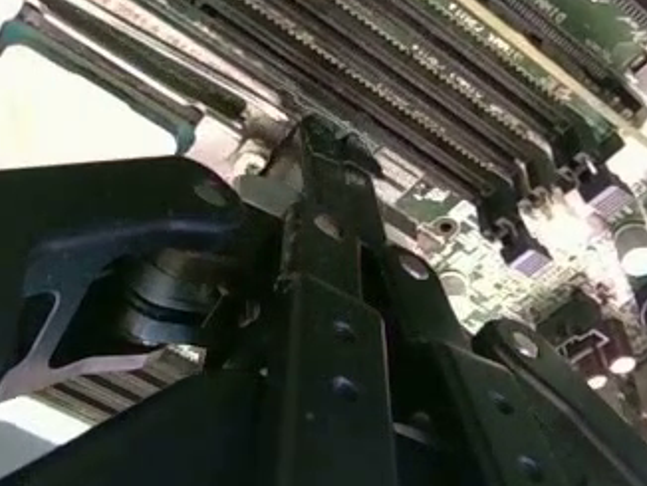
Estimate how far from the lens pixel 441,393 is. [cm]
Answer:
9.5
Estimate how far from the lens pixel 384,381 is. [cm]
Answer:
8.8
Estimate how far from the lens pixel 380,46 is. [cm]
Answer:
14.6
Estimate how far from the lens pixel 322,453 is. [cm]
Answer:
7.3
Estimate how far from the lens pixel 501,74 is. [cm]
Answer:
14.8
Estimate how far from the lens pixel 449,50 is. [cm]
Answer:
14.6
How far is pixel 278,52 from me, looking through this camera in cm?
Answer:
14.7
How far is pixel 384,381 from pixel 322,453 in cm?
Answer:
1.7
